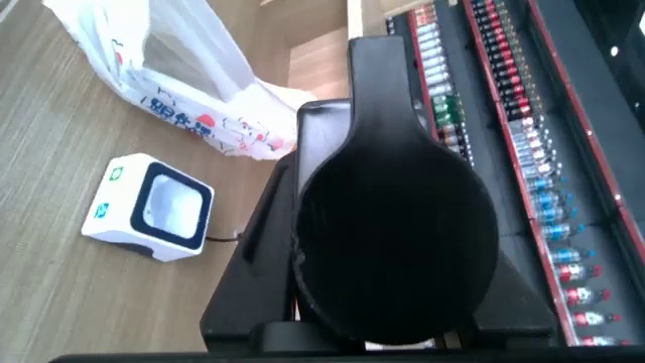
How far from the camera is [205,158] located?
0.536 m

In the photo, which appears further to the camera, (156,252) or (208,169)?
(208,169)

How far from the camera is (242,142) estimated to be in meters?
0.526

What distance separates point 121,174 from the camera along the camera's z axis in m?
0.360

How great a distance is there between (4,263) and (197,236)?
0.173 meters

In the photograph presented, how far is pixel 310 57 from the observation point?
2.798 ft

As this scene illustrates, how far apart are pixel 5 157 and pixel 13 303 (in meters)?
0.131

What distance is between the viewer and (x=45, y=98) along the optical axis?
1.109 ft

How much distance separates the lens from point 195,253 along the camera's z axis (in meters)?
0.401

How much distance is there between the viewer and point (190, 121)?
1.490 feet

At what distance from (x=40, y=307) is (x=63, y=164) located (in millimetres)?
140

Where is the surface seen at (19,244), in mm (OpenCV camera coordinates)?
(-277, 60, 297)

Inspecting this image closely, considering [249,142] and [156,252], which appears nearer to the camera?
[156,252]

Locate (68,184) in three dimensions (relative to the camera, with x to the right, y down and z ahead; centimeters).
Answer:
(-26.9, 0.5, 34.3)

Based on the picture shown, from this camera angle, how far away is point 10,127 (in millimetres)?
307

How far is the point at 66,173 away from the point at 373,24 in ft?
1.928

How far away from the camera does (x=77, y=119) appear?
0.363 meters

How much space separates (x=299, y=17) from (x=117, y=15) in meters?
0.547

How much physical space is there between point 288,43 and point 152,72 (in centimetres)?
57.8

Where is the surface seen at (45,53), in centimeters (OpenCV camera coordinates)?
(-29.4, -13.3, 34.6)

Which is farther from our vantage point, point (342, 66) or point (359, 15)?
point (342, 66)

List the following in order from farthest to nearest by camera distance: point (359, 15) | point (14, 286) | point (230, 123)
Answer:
point (359, 15) → point (230, 123) → point (14, 286)

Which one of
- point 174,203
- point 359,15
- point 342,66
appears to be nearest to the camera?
point 174,203
